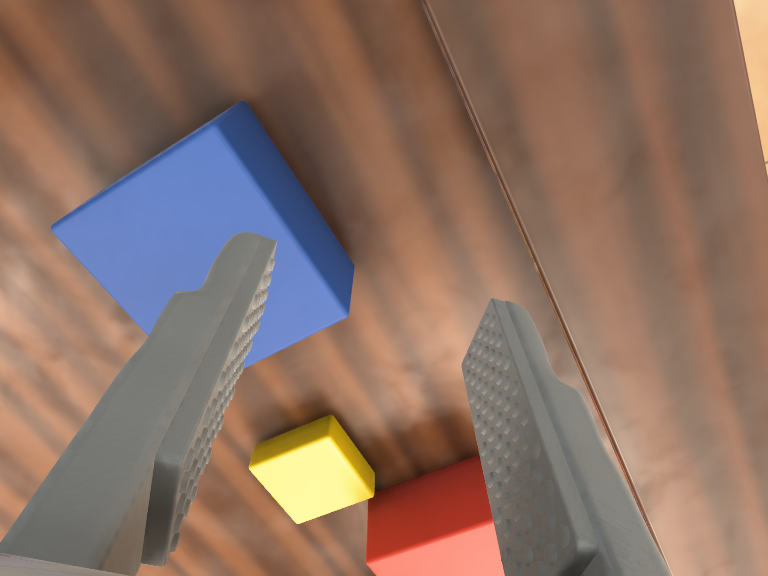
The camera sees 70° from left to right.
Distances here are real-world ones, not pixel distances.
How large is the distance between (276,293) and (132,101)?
0.097m

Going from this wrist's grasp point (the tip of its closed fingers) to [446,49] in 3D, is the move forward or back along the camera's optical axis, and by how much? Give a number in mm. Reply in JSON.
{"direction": "forward", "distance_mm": 40}

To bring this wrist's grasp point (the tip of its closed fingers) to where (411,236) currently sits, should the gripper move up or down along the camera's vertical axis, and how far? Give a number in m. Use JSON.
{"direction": "up", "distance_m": 0.023}

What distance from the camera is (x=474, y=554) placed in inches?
10.94

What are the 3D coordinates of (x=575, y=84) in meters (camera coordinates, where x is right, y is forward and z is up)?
(0.066, 0.190, 0.070)

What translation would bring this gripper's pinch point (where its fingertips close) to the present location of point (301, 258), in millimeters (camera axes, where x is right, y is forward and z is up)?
(-28, 54, 11)

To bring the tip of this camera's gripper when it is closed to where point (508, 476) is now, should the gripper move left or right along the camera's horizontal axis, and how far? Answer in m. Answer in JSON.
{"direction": "right", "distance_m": 0.025}

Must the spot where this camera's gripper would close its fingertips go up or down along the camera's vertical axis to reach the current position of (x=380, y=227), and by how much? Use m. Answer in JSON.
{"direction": "up", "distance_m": 0.027}

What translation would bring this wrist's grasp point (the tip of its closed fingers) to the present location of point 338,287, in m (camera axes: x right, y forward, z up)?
(-0.015, 0.069, 0.000)

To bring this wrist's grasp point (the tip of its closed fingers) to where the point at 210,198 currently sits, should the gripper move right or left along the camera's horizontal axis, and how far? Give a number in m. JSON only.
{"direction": "left", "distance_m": 0.058}

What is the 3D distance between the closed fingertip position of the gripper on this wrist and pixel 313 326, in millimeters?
74

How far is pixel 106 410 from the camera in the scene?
7.1 centimetres

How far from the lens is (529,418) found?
9.9 centimetres

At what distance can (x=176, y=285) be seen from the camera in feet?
0.676

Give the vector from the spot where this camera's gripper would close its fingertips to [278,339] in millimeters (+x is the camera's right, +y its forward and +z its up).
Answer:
(-39, 71, -20)

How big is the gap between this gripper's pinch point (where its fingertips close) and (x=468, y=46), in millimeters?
95

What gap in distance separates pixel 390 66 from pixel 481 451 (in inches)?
6.07

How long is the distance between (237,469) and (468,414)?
0.135m

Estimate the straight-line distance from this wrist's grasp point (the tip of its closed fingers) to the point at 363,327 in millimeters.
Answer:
123

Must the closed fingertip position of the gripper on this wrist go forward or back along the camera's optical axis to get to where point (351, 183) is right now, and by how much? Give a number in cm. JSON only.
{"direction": "forward", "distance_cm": 8.7}
